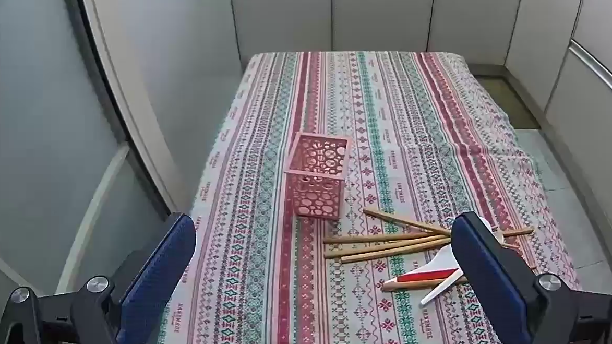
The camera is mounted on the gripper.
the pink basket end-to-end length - 12.2 cm
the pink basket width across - 7.6 cm
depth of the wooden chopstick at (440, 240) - 41.6 cm
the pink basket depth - 39.7 cm
